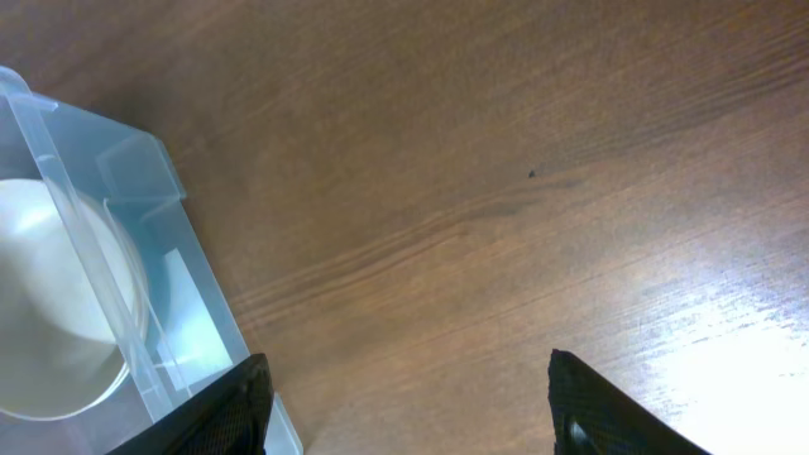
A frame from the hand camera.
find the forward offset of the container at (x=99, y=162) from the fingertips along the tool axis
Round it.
22 cm forward.
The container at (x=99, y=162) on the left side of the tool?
yes
